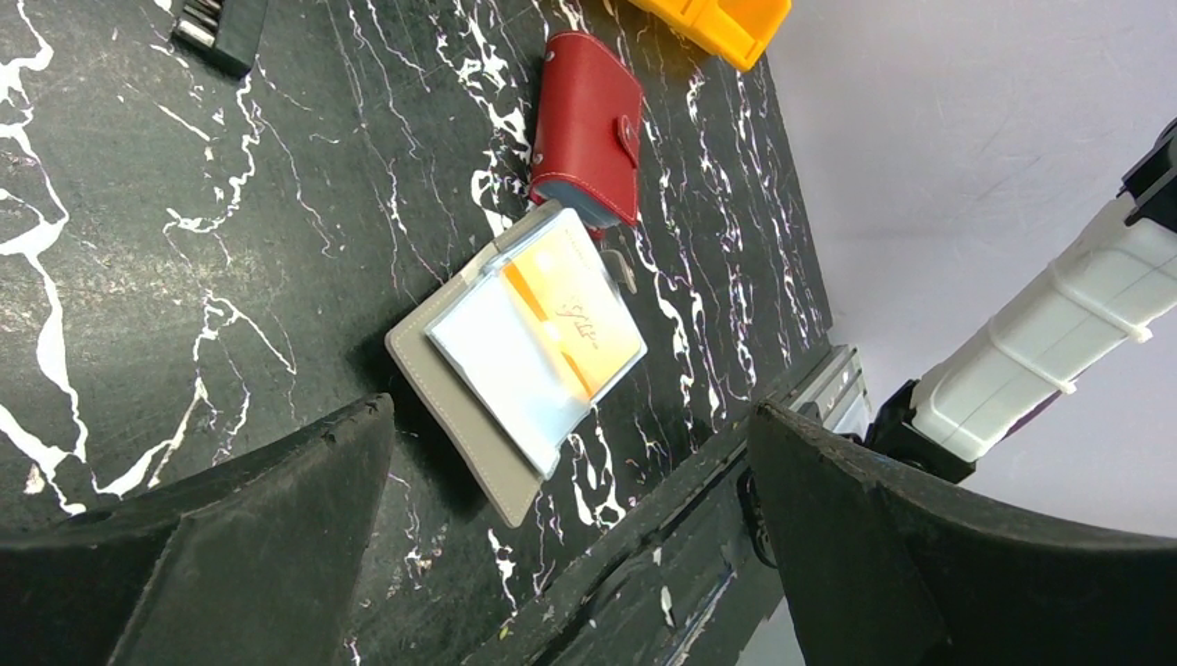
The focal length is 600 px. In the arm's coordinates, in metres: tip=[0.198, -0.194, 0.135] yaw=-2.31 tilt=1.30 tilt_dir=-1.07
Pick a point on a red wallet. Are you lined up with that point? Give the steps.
Red wallet: at (590, 90)
Spot straight below the gripper: (315, 440)
Offset right in the picture: about 0.119 m
Offset up in the picture: about 0.209 m
Picture right, in the arm's axes = (cos(yaw), sin(yaw)) = (cos(-2.31), sin(-2.31)) = (-0.674, -0.739)
Picture up, in the arm's axes = (-sin(yaw), cos(yaw)) = (0.739, -0.674)
Move = offset right * picture right + offset up * picture up = 0.119 * (-0.674, -0.739) + 0.209 * (0.739, -0.674) = (0.074, -0.229) m
Goal = tip + move = (0.198, -0.194) + (0.074, -0.229) = (0.272, -0.423) m
Length of the move = sqrt(0.074^2 + (-0.229)^2) = 0.241 m
Lined up (within 0.02 m)? 0.241 >= 0.02, so no
